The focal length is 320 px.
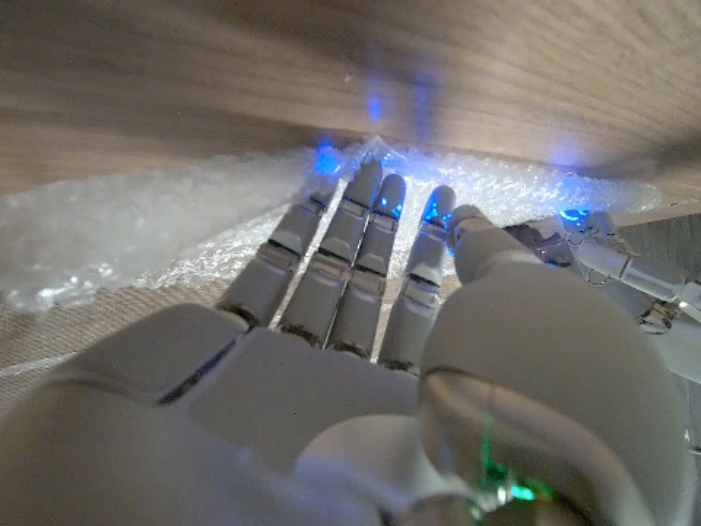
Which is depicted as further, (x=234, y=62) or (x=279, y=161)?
(x=279, y=161)

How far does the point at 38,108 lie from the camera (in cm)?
10.0

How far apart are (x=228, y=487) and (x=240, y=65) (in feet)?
0.29

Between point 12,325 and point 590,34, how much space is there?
670mm

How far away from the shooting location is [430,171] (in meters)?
0.15

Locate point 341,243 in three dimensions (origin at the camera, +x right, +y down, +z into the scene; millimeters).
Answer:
(-3, -6, 113)

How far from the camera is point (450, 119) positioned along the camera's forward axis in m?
0.12

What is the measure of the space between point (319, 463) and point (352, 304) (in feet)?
0.18

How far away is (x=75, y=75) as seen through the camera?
8.8 cm

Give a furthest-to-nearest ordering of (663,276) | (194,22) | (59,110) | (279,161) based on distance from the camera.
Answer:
(663,276)
(279,161)
(59,110)
(194,22)

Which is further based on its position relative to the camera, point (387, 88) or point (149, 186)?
point (149, 186)

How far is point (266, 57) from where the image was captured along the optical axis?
8.6 cm

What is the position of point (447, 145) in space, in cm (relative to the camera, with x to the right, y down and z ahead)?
(4.5, -5.0, 14.8)

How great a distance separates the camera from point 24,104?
0.10 m

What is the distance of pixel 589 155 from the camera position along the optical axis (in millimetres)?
181

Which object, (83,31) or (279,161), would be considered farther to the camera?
(279,161)

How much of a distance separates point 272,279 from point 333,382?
1.75 inches

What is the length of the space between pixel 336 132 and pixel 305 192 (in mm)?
24

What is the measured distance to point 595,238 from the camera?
9.34 inches

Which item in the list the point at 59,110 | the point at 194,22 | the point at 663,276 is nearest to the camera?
the point at 194,22

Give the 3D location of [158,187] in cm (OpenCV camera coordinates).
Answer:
(-7.7, -2.8, 13.8)

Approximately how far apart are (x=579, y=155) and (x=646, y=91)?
6.6cm

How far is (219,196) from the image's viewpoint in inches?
5.37
